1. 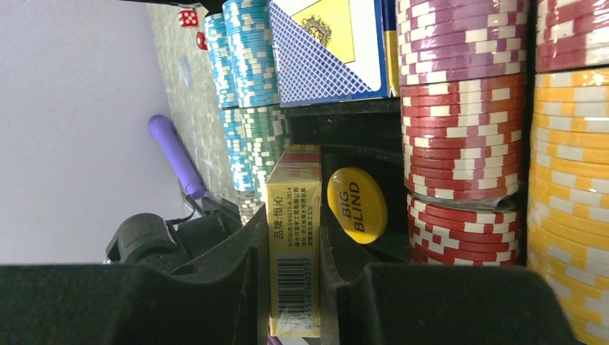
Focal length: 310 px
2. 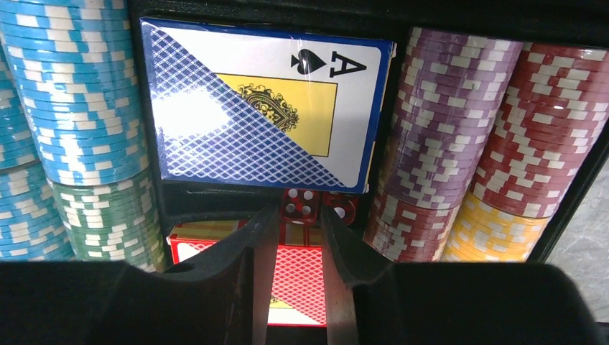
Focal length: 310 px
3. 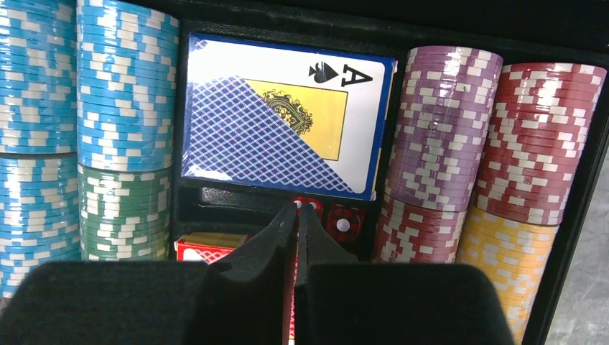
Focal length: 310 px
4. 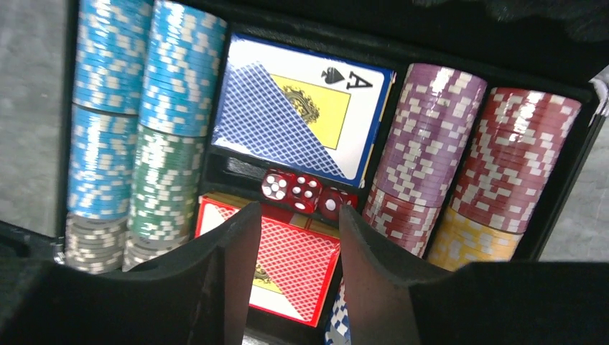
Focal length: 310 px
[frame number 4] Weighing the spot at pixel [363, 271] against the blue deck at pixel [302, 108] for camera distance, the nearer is the spot at pixel [363, 271].
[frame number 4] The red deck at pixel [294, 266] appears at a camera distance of 7.6 inches.
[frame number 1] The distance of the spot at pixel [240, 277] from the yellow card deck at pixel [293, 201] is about 1.6 inches.
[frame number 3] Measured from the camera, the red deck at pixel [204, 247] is 6.0 inches away.
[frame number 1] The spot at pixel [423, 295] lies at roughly 1.2 inches from the camera.
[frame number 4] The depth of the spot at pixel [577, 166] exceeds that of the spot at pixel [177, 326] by 3.7 inches.
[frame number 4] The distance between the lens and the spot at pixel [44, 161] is 9.7 inches.
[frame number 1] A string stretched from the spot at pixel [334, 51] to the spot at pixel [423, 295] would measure 5.3 inches.
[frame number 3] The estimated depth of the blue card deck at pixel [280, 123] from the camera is 5.5 inches.
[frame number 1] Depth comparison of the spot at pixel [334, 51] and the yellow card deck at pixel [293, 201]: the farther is the spot at pixel [334, 51].
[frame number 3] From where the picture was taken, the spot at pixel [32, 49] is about 4.9 inches away.
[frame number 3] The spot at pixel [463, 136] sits 5.0 inches from the camera.
